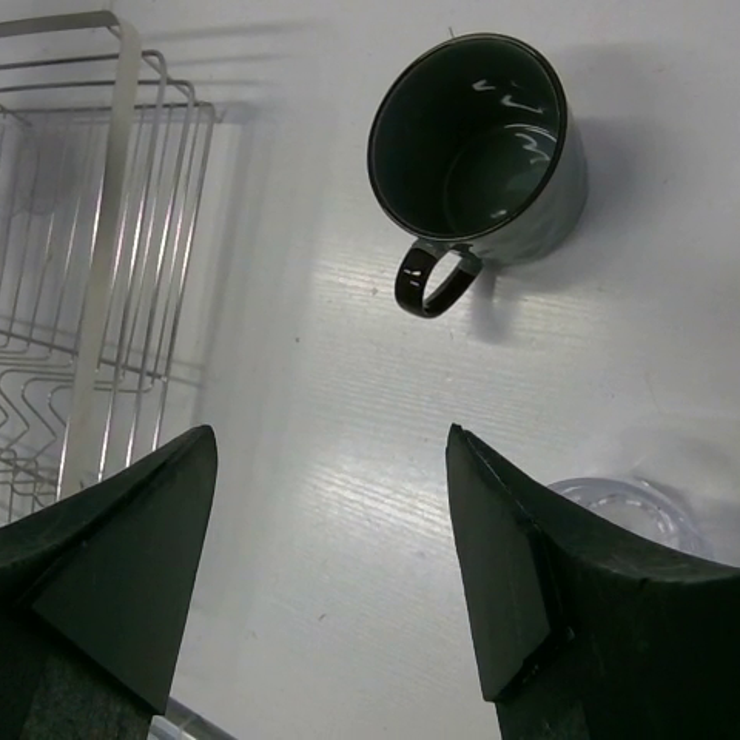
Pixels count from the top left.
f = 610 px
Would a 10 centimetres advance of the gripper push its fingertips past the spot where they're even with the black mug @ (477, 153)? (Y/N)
N.
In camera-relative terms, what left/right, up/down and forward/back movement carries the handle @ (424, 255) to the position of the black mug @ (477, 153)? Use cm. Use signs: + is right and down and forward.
(3.8, -7.0, 6.4)
